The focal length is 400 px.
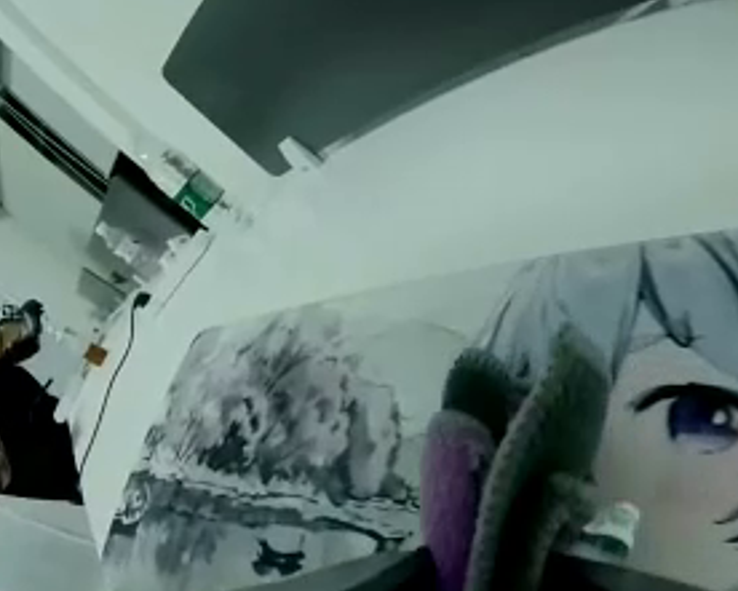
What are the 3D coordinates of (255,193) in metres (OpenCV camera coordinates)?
(-0.220, -0.194, 0.800)

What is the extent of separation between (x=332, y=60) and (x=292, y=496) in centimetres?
43.6

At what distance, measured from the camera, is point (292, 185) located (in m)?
0.630

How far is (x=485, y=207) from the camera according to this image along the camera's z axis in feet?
0.772

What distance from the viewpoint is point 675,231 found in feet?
0.433

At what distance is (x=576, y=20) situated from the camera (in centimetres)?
29.1

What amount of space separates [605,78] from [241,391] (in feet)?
1.167

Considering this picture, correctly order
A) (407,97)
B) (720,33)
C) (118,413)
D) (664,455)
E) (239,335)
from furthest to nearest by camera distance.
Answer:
(118,413) → (407,97) → (239,335) → (720,33) → (664,455)

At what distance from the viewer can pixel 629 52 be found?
239 mm

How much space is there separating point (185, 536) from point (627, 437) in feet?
0.995

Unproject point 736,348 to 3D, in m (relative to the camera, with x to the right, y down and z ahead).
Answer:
(0.111, 0.013, 0.090)

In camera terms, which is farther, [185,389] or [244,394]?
[185,389]

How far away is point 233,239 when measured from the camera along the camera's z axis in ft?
2.314

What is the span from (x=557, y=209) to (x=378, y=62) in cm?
32.3

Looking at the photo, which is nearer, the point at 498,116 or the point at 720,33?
the point at 720,33

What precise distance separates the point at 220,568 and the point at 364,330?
0.170 m

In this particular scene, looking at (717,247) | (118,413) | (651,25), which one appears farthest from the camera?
(118,413)

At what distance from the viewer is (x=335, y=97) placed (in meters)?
0.486

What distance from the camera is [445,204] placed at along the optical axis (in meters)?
0.271

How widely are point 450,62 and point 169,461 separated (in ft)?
1.538

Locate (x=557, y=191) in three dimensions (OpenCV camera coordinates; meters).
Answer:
(0.097, -0.058, 0.198)

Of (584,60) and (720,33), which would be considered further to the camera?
(584,60)

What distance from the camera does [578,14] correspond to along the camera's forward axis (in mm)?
286
